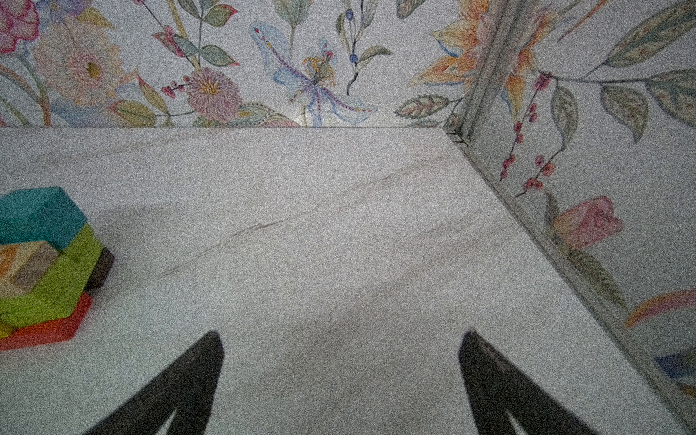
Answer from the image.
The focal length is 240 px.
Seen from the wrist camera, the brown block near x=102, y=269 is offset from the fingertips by 19.7 centimeters left.
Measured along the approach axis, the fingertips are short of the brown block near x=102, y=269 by 10.0 centimeters.
